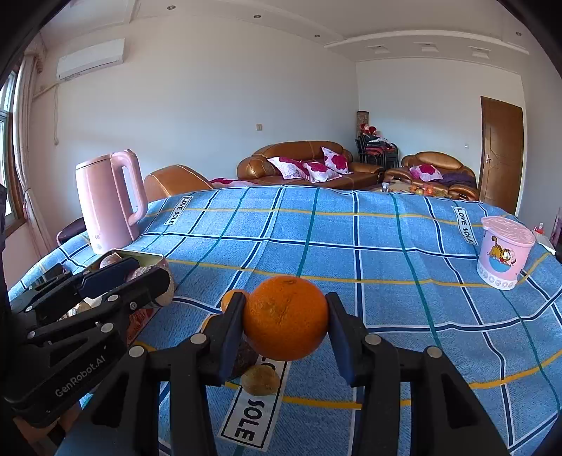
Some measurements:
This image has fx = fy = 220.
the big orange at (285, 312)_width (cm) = 4.1
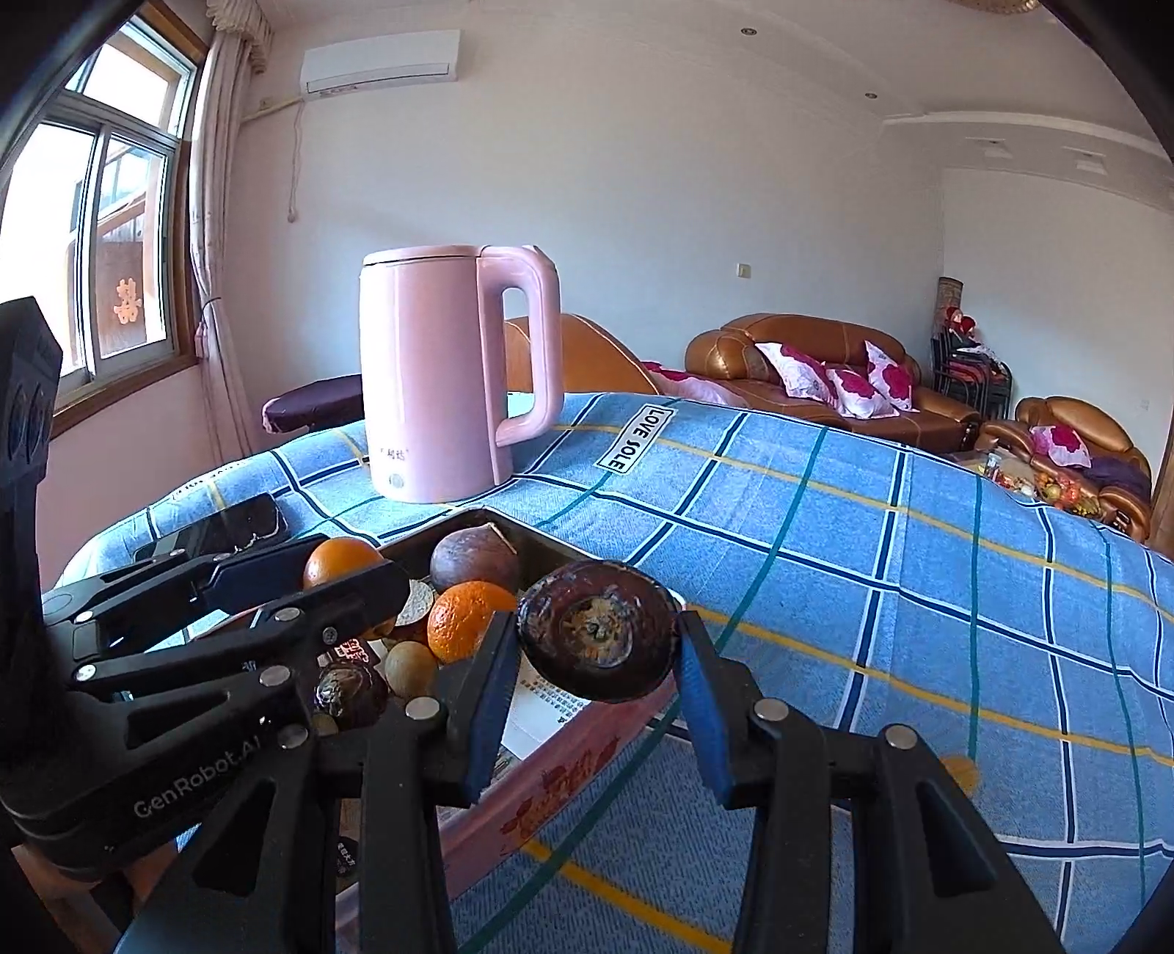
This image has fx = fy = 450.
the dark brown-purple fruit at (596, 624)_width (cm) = 3.9
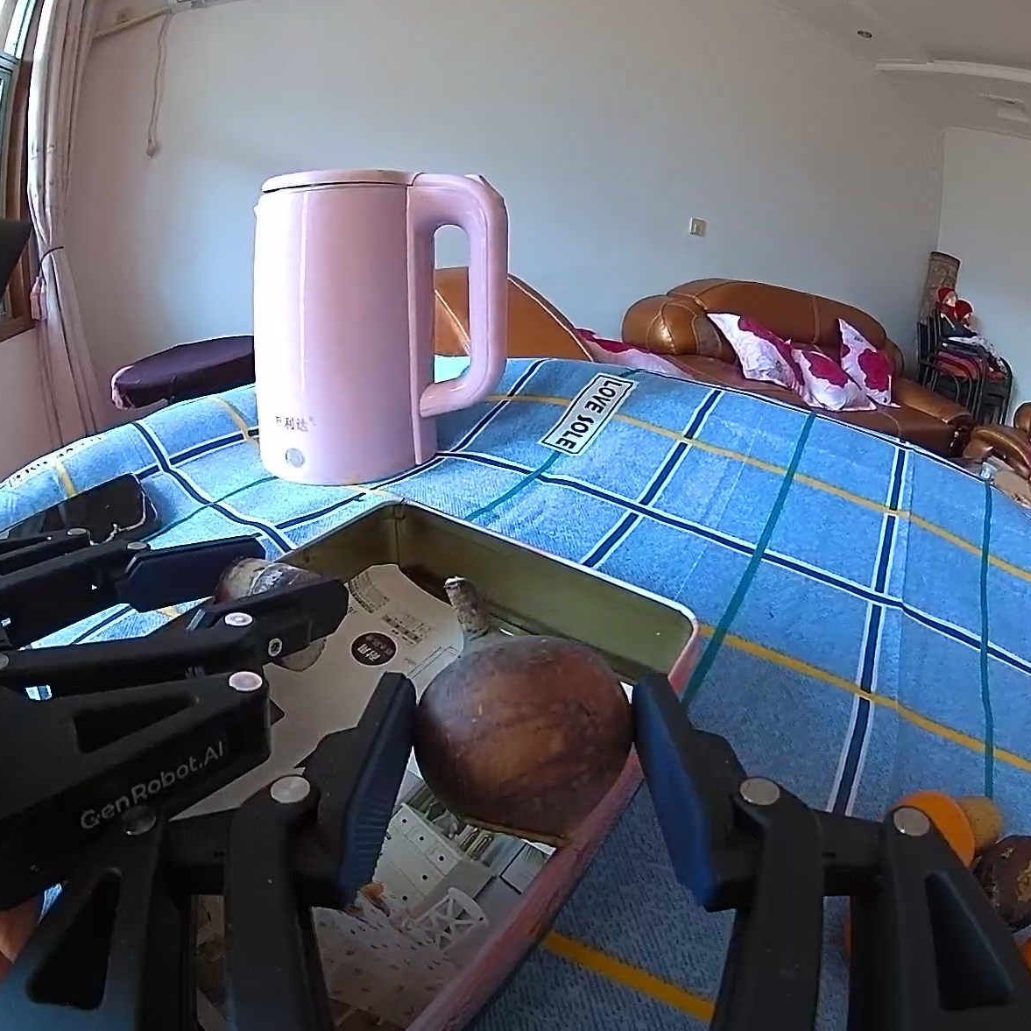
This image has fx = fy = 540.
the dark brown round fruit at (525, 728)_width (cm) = 4.4
